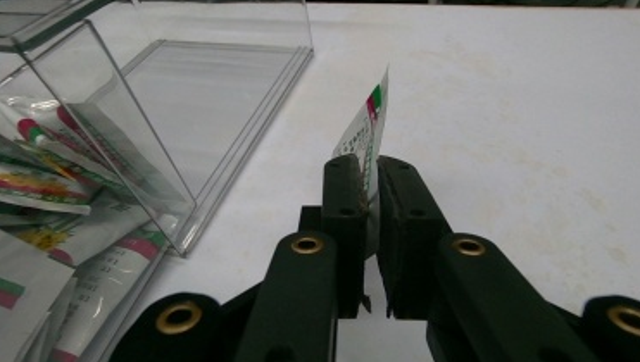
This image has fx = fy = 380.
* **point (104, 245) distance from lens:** 16 cm.
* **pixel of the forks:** Not in view.
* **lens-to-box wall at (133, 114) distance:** 14 cm.
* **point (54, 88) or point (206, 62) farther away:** Point (206, 62).
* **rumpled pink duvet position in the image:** Not in this picture.
